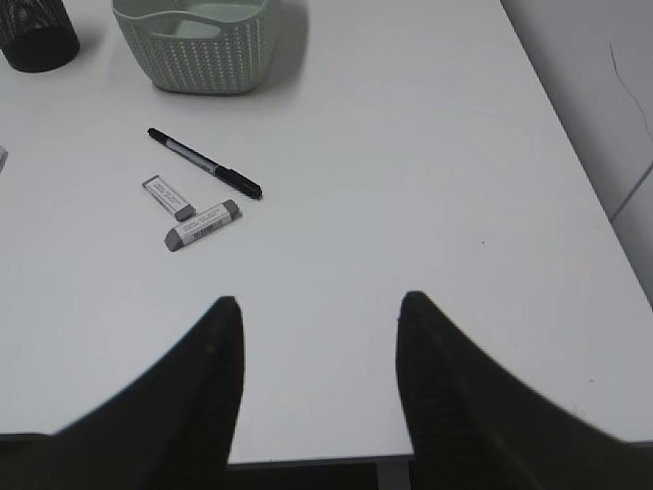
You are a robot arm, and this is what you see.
If the eraser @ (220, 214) is the target, is a leftward correction in the camera view the wrong move?
No
In the camera's view, shifting the gripper which way, left or right, would widen the sideways gap to the eraser?
Right
